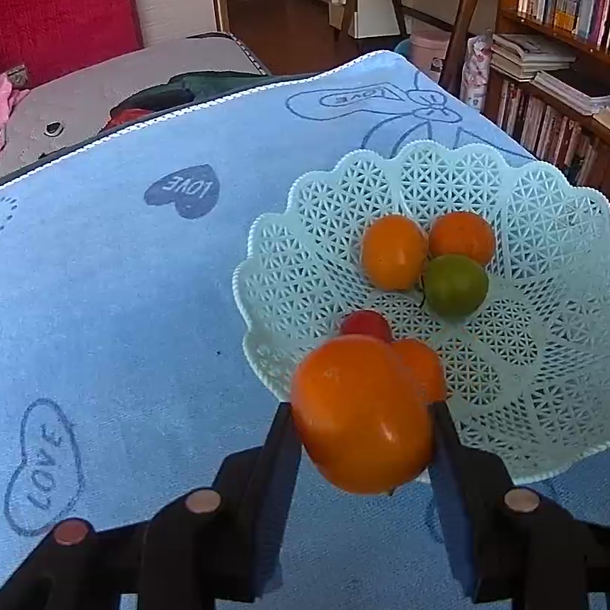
Which fits the blank to make this true, farther from or closer to: 'the oval orange fruit at (x=360, y=412) is ___ the camera than the green fruit at (x=455, y=282)'?
Closer to
A tray lid slides in from the camera's right side. Which is hidden first: the oval orange fruit at (x=360, y=412) or the green fruit at (x=455, y=282)?
The green fruit
If the green fruit at (x=455, y=282) were knocked directly away from the oval orange fruit at (x=360, y=412), would it slide toward the left or right edge of the picture?
Right
If I flick the pale green lattice basket at (x=553, y=369) sideways toward whichever left-or-right border of the image is farthest, does it go left or right?
Left
Was the camera aimed too far right to have the blue cloth at (x=36, y=359) centred?
Yes
